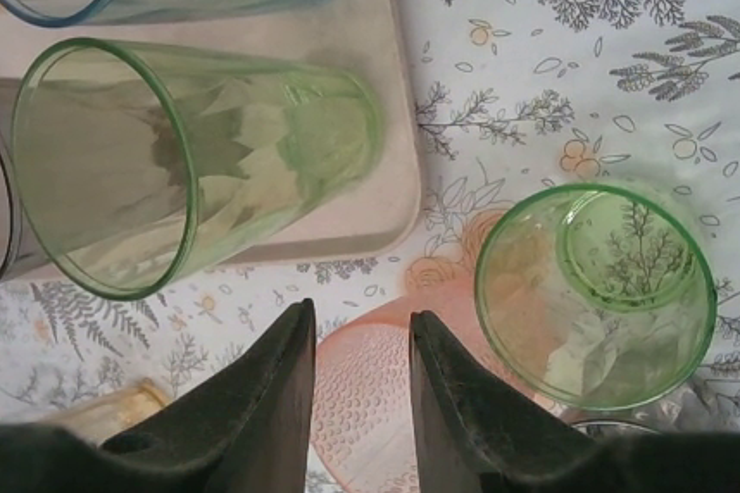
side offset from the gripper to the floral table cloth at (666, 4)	111 mm to the right
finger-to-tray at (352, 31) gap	198 mm
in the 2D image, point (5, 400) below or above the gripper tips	below
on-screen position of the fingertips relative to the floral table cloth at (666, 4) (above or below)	below
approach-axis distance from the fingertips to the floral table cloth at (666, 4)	145 mm
